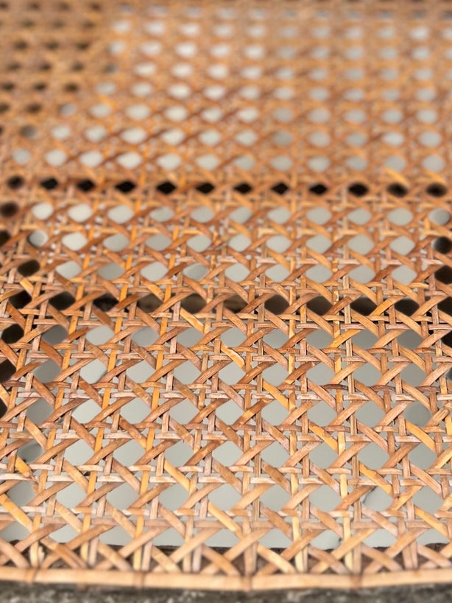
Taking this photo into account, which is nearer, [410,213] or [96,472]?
[96,472]

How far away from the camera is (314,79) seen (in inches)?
24.1

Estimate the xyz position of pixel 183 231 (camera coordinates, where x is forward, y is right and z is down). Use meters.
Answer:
(0.53, -0.02, -0.03)

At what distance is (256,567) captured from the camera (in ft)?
1.34

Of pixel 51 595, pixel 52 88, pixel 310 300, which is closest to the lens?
pixel 51 595

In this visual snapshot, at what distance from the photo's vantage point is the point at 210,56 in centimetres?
63

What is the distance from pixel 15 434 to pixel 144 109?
0.23 metres

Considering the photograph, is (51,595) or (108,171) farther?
(108,171)

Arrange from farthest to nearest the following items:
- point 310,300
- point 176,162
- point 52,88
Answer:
point 176,162 > point 52,88 > point 310,300

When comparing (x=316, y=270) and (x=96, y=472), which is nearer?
(x=96, y=472)

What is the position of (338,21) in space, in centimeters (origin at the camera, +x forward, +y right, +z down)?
(65, 7, -17)

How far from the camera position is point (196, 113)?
59 cm

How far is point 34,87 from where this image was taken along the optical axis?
0.61m

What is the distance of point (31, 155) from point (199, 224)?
106 mm

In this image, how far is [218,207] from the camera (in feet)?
1.77

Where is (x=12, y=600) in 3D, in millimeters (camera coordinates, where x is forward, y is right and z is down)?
(405, -80, 111)

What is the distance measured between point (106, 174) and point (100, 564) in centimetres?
22

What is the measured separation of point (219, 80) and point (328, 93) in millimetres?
63

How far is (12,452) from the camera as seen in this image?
0.45 meters

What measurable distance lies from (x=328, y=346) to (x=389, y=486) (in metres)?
0.07

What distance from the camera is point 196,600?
1.32 feet

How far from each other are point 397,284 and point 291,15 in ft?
0.78

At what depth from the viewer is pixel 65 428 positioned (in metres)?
0.45
